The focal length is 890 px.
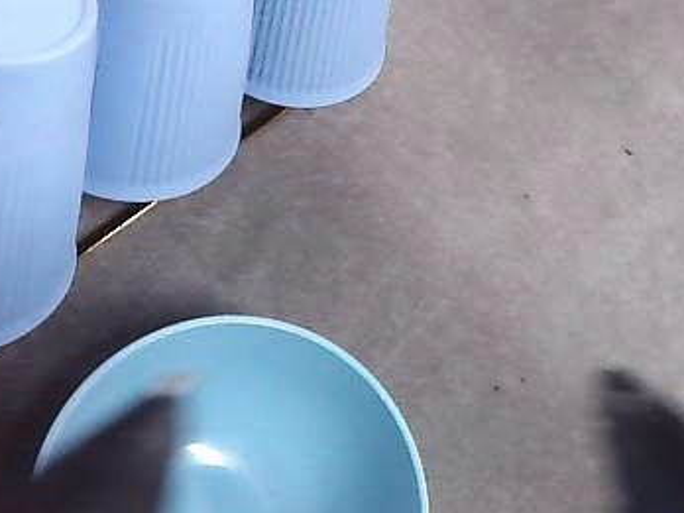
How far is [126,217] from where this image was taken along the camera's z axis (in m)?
0.374

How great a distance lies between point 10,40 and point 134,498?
0.149 meters

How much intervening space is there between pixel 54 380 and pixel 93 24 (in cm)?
15.2

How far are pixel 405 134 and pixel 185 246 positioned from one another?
0.423 feet

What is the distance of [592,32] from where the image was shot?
1.714ft

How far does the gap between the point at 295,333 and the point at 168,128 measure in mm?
82

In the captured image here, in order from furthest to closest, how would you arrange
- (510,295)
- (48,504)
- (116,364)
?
1. (510,295)
2. (116,364)
3. (48,504)

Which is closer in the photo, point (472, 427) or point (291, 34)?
point (291, 34)

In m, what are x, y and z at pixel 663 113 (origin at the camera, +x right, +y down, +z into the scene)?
(0.188, -0.084, 0.509)

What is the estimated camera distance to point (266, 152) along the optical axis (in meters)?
0.409

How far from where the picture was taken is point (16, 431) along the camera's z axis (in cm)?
32.5

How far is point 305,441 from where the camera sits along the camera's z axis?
327 millimetres

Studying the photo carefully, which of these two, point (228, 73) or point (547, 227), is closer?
point (228, 73)

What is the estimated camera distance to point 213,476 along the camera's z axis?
1.070 ft

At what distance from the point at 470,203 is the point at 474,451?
122mm

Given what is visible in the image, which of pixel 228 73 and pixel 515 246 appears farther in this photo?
pixel 515 246

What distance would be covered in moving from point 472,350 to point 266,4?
0.571ft

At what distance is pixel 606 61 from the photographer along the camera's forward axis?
51.5 centimetres

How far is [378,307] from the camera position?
15.40 inches

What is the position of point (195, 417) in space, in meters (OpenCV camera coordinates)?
(-0.051, 0.057, 0.324)

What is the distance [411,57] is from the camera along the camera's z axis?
0.465m

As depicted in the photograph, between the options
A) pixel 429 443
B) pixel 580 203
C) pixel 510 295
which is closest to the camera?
pixel 429 443

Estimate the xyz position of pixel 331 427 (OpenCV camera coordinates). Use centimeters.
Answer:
(-0.4, 6.0, 32.2)
